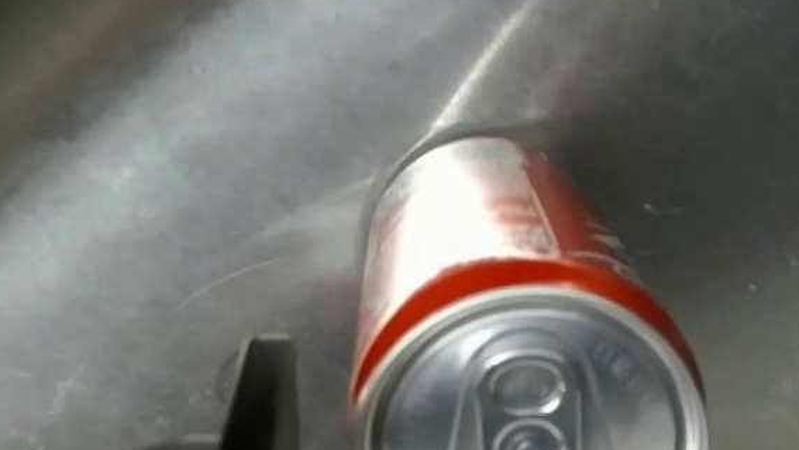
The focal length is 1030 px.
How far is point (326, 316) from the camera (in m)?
0.253
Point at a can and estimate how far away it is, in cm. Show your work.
Pixel: (529, 418)
Edge pixels: (354, 366), (695, 366)
Apparent size = 695 - 354 = 341 px
Actual size: about 5.2 cm
Depth = focal length * actual size / apparent size = 1030 * 5.2 / 341 = 15.7 cm
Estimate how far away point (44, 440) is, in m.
0.263
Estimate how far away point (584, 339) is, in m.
0.154
